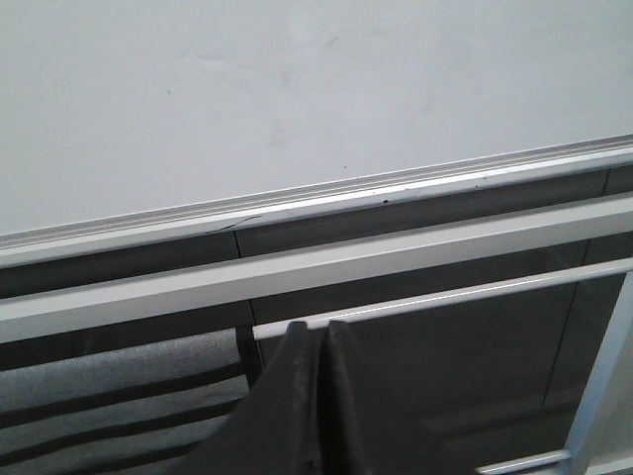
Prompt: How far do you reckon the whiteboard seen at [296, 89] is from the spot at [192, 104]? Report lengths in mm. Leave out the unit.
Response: 51

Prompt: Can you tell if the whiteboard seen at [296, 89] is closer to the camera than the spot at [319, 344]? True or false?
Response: False

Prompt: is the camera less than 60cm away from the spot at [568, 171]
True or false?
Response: True

